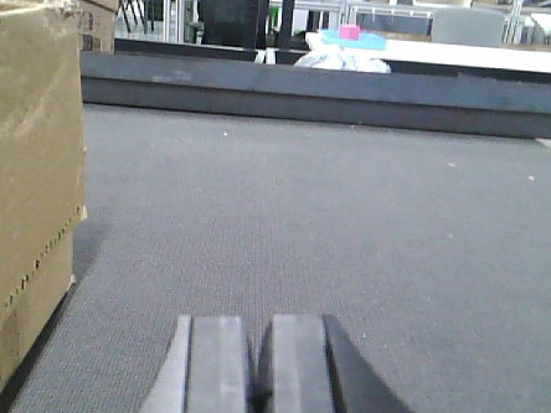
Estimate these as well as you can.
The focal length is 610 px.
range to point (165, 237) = 540mm
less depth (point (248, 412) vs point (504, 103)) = Point (248, 412)
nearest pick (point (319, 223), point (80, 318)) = Point (80, 318)
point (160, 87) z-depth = 1119mm
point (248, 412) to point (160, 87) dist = 1081mm
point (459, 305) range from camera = 475mm
